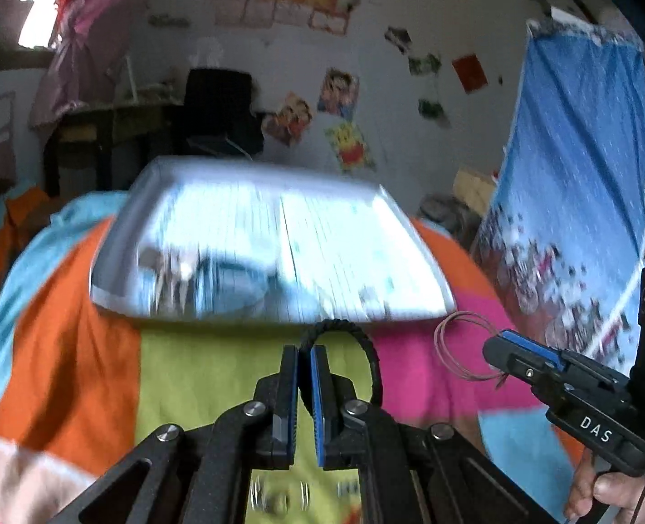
Q1. Of the surface at 527,196 and the surface at 483,476, which has the smaller depth? Answer in JSON.
A1. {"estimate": "surface at 483,476"}

Q2. What's the range from the camera to the surface at 360,217 in cm? Answer in JSON.
A2. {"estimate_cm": 40}

Q3. Give me the range from the camera to the surface at 445,228. (Unit: cm) Answer in JSON.
A3. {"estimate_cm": 127}

Q4. In terms of distance to the camera, which is greater: the surface at 269,60 or the surface at 432,150? Answer in JSON.
A4. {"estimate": "surface at 432,150"}

Q5. In this photo, does the surface at 482,95 lie less than 80 centimeters from the point the shot was taken from? Answer in JSON.
A5. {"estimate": false}

